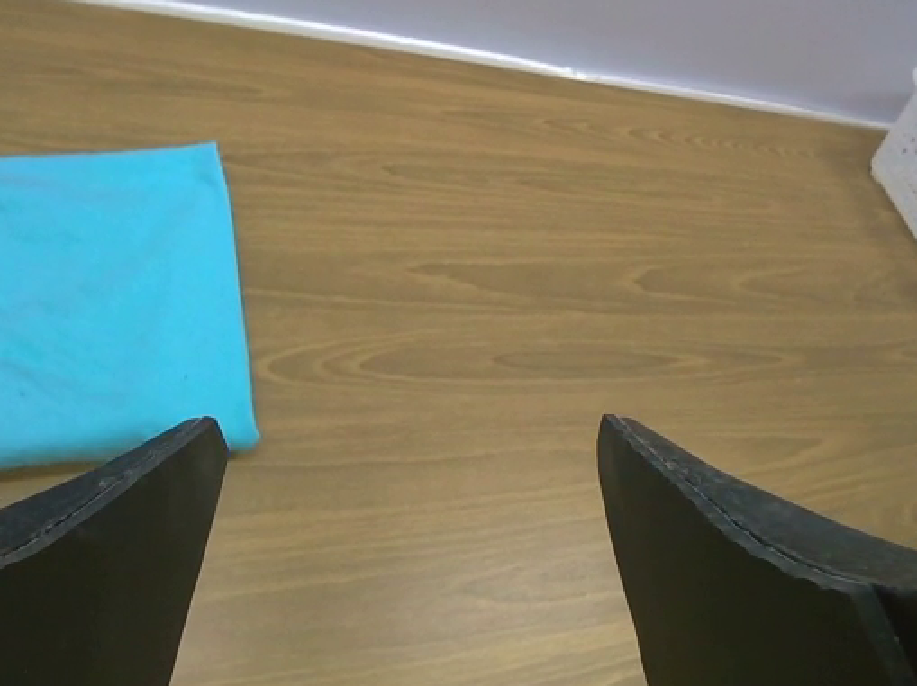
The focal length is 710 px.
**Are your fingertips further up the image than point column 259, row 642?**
Yes.

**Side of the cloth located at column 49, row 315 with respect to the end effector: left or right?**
left

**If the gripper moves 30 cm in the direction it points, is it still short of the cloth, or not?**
No.

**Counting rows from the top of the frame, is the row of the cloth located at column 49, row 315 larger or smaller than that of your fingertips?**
Smaller.

